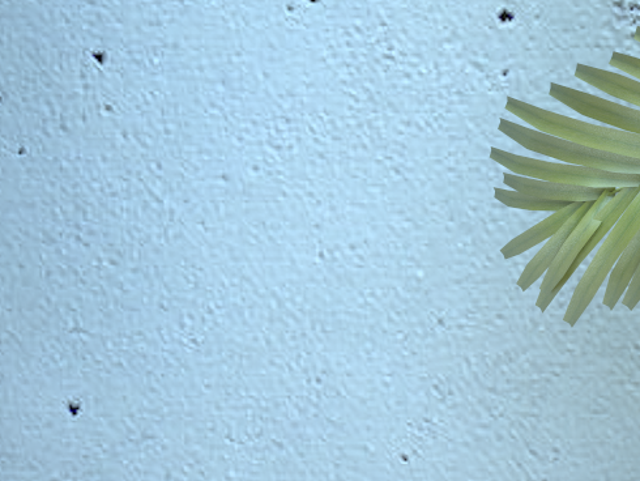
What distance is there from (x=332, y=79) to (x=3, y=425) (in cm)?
40

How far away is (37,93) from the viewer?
3.29 ft

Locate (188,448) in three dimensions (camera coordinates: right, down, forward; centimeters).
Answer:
(-11, 18, 99)

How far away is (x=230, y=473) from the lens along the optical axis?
99 centimetres

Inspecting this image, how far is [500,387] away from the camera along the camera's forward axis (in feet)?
3.18

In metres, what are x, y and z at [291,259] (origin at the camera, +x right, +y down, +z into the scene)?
(-0.02, 0.02, 0.98)

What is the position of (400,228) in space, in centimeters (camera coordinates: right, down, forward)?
(7, -1, 98)

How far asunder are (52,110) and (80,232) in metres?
0.11

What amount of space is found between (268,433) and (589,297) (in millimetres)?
419

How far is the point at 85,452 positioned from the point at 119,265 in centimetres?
16

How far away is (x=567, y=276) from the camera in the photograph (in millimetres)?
653

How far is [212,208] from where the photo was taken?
39.0 inches

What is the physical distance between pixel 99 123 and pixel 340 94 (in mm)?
205

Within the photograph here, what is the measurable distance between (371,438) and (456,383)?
0.09 meters

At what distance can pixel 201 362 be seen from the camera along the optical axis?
990 millimetres

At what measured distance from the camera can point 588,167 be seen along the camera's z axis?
2.03ft

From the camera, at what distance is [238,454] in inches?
38.9

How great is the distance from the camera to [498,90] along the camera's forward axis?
0.97 meters
